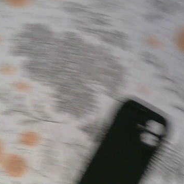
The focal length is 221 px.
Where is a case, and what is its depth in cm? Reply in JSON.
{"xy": [119, 160], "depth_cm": 28.7}
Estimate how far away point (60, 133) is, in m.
0.28
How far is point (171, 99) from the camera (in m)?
0.30
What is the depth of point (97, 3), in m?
0.29
